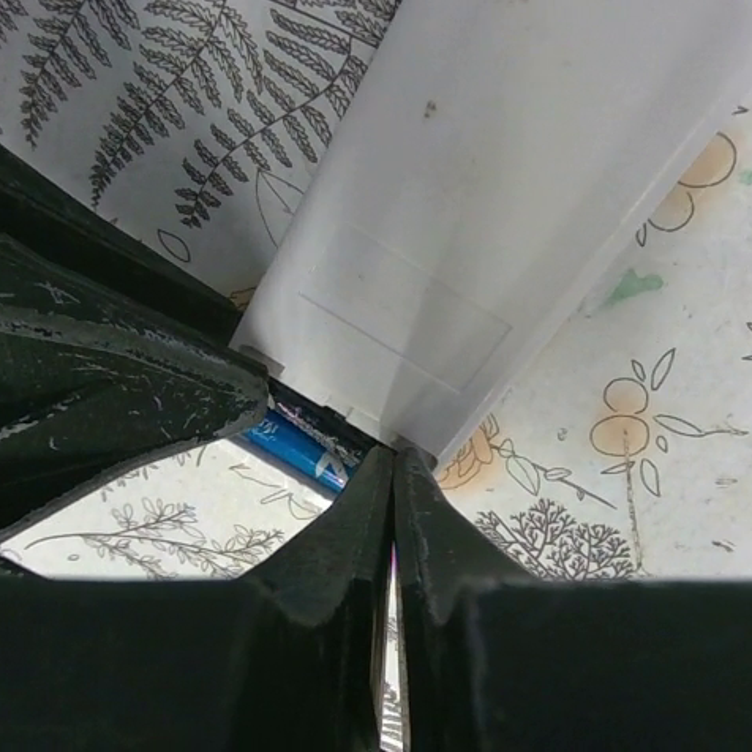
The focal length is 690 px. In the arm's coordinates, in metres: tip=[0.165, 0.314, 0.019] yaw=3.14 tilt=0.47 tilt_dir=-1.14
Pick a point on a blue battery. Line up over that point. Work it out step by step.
Blue battery: pixel (293, 441)
Going straight down, the gripper lands at: (407, 427)
Error right in the image ≈ -0.024 m
Error up in the image ≈ 0.002 m
Image right, in the arm's axes = (cos(yaw), sin(yaw)) = (cos(3.14), sin(3.14)) = (-1.000, 0.002)
Image up, in the arm's axes = (-sin(yaw), cos(yaw)) = (-0.002, -1.000)
Move = error right × image right + error up × image up = -0.024 × (-1.000, 0.002) + 0.002 × (-0.002, -1.000) = (0.024, -0.002) m
Target = tip + move = (0.165, 0.314) + (0.024, -0.002) = (0.189, 0.312) m
Distance to move = √(0.024² + (-0.002)²) = 0.024 m
Lined up already (within 0.02 m)? 0.024 ≥ 0.02, so no
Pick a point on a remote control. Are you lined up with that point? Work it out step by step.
Remote control: pixel (463, 199)
Going straight down, the gripper lands at: (407, 427)
Error right in the image ≈ 0.014 m
Error up in the image ≈ 0.058 m
Image right, in the arm's axes = (cos(yaw), sin(yaw)) = (cos(3.14), sin(3.14)) = (-1.000, 0.002)
Image up, in the arm's axes = (-sin(yaw), cos(yaw)) = (-0.002, -1.000)
Move = error right × image right + error up × image up = 0.014 × (-1.000, 0.002) + 0.058 × (-0.002, -1.000) = (-0.014, -0.058) m
Target = tip + move = (0.165, 0.314) + (-0.014, -0.058) = (0.151, 0.256) m
Distance to move = √((-0.014)² + (-0.058)²) = 0.060 m
Lined up (within 0.02 m)? 0.060 ≥ 0.02, so no
